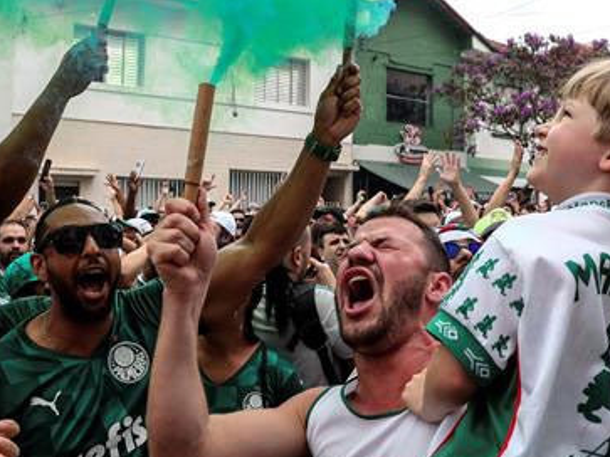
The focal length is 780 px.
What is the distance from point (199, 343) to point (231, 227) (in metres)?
3.95

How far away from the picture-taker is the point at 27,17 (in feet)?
7.88

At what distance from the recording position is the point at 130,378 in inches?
105

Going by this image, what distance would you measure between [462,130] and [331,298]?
2328 centimetres

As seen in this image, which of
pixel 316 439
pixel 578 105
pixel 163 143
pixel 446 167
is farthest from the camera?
pixel 446 167

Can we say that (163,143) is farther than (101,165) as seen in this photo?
No

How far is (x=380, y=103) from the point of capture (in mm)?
25460

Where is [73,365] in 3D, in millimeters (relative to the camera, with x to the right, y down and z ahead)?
(-779, 460, 2627)

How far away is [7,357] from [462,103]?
23938 mm

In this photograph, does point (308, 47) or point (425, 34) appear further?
point (425, 34)

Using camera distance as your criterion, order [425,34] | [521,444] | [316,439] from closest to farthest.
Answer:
[521,444] → [316,439] → [425,34]

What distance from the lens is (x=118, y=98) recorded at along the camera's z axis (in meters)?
3.38

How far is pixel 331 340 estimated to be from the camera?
3700mm

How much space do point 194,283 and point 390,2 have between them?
4.86 feet

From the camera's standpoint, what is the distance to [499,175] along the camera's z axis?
29288 mm

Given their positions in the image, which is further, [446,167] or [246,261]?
[446,167]

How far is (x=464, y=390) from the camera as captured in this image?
5.45 feet

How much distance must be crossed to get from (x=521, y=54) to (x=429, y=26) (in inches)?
142

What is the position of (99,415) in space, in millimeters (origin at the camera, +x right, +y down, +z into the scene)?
(-665, 607, 2539)

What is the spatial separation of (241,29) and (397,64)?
23.7 metres

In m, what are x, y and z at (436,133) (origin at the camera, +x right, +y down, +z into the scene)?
(4.68, -3.39, 27.85)

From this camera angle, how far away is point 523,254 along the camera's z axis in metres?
1.60

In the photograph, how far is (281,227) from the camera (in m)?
2.84
